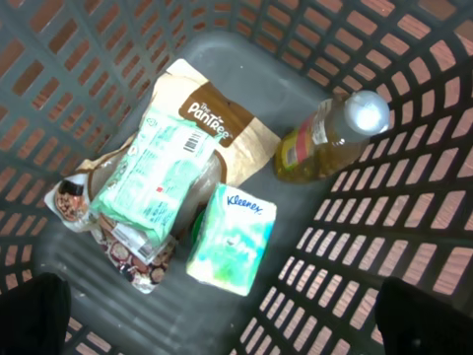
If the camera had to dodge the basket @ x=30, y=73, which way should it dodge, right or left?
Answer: Right
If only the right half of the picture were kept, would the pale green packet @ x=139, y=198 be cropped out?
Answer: Yes
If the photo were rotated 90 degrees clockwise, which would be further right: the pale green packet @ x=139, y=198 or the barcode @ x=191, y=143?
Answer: The barcode
